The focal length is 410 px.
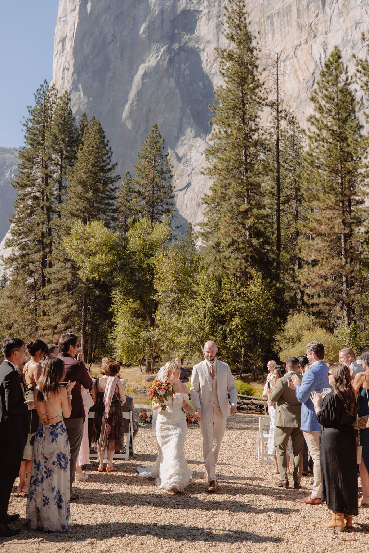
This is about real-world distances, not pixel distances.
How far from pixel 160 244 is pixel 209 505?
25.7 m

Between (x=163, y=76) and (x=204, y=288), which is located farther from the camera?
(x=163, y=76)

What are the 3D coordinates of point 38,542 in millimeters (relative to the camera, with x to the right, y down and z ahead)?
(-1345, 2444, 3807)

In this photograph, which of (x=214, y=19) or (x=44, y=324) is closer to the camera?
(x=44, y=324)

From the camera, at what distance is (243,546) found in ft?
12.8

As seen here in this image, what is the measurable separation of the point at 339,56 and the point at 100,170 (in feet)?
61.1

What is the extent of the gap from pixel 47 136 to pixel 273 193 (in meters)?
18.1

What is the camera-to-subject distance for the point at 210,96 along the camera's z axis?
7538cm

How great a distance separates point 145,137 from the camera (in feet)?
254

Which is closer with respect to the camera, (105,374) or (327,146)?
(105,374)

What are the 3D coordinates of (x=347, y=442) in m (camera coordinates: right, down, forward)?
(1.63, 1.66, 4.14)

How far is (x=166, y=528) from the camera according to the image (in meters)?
4.27

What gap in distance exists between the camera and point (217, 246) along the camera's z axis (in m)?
28.9

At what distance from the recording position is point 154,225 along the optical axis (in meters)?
32.0

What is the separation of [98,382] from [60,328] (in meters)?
22.9

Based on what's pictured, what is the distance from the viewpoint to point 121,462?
718 centimetres

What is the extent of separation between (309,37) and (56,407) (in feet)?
240

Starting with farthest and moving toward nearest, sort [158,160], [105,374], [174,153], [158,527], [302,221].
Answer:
1. [174,153]
2. [158,160]
3. [302,221]
4. [105,374]
5. [158,527]

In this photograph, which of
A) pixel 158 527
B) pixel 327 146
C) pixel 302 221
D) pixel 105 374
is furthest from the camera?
pixel 302 221

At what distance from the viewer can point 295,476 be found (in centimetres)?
581

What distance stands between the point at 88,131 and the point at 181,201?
116 ft

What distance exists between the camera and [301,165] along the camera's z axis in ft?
96.9

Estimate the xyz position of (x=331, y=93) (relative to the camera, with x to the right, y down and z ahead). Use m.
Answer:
(7.23, -9.02, 20.41)
